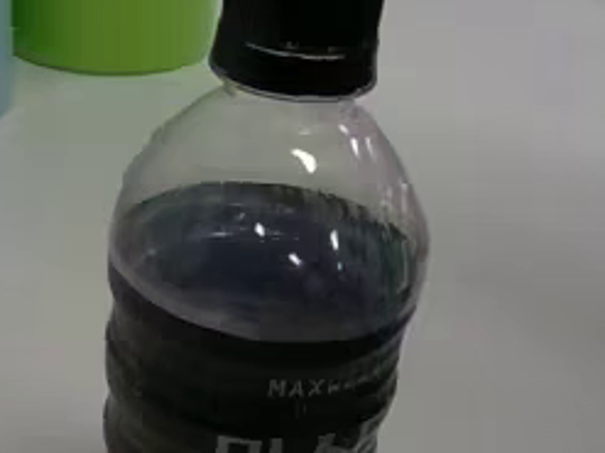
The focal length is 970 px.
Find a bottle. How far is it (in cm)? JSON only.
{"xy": [265, 277], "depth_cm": 18.3}
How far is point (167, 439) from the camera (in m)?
0.209
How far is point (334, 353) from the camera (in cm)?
18.9
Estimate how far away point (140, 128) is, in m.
0.551
